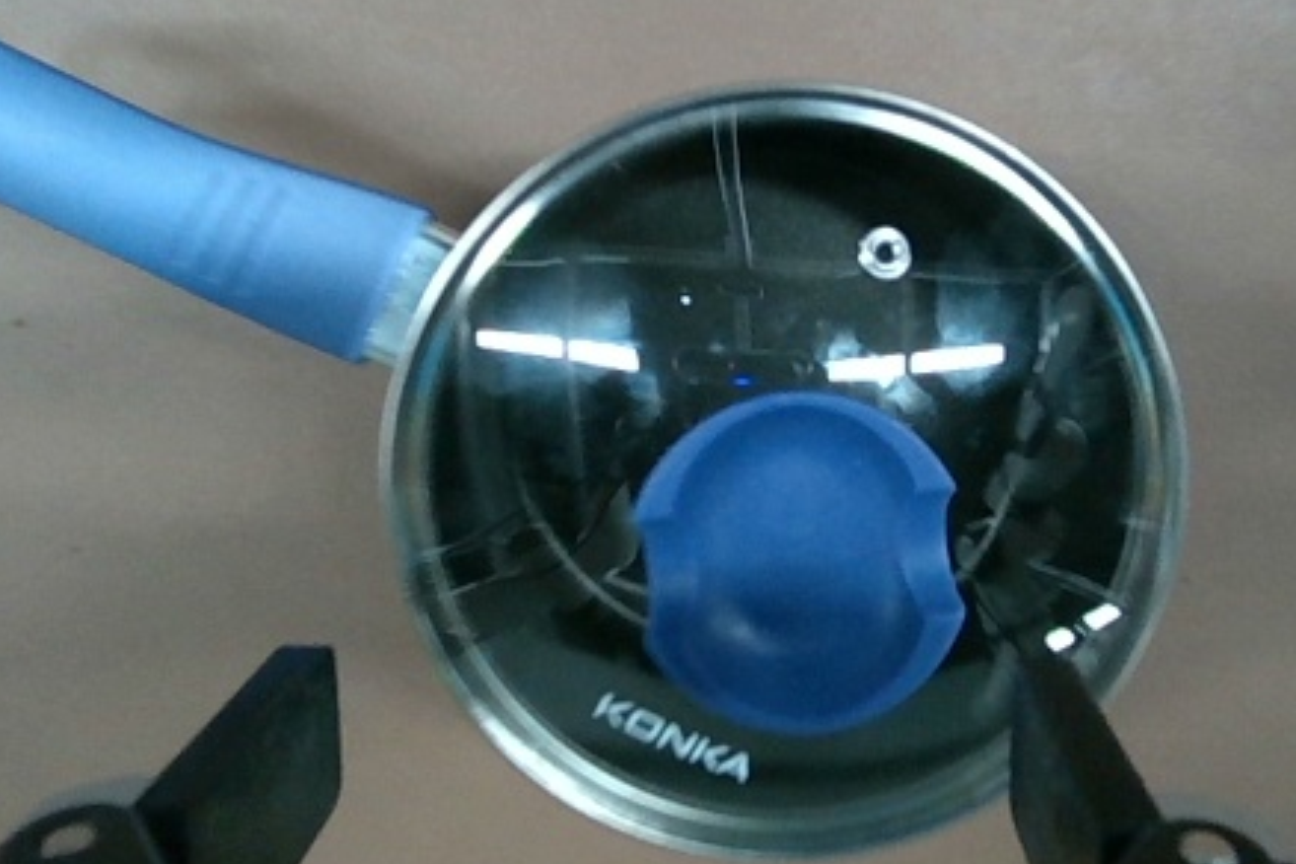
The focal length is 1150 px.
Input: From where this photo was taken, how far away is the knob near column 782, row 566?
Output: Somewhere near 200 mm.
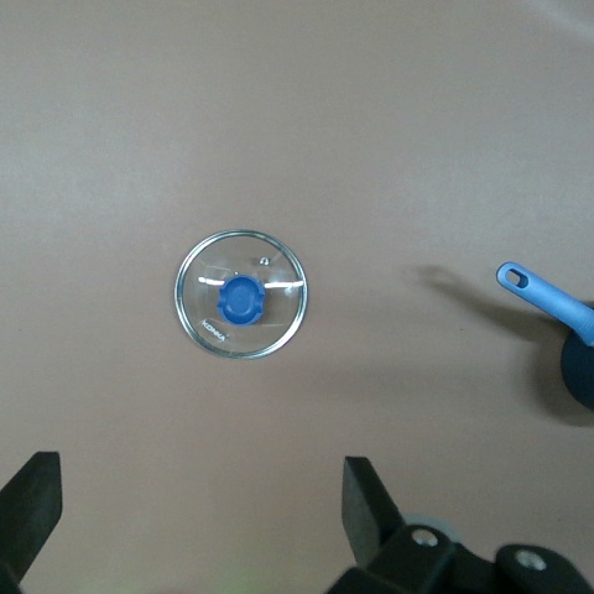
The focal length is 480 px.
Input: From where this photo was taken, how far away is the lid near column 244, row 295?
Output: Somewhere near 579 mm.
